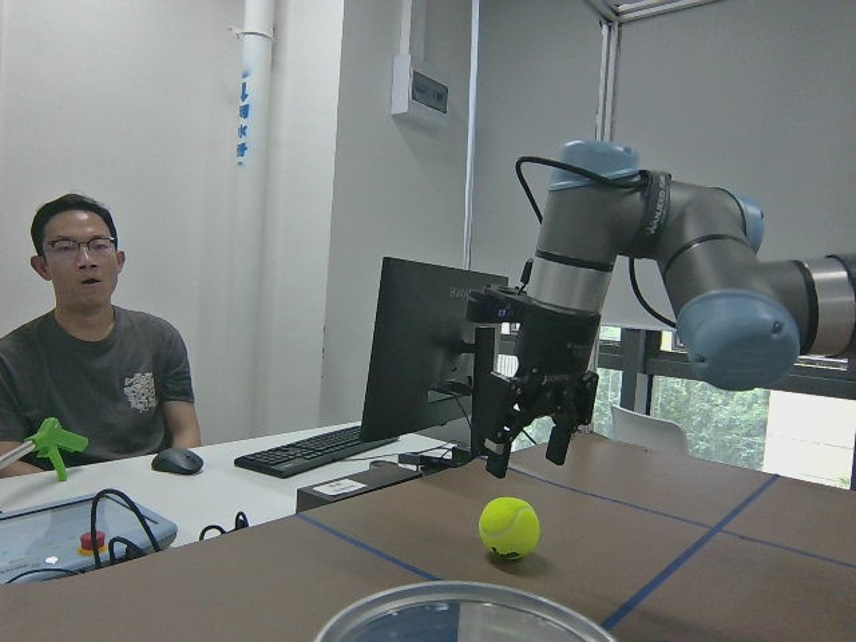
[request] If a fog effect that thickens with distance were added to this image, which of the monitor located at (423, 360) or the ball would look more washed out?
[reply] the monitor
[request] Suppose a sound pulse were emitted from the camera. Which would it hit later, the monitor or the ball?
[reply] the monitor
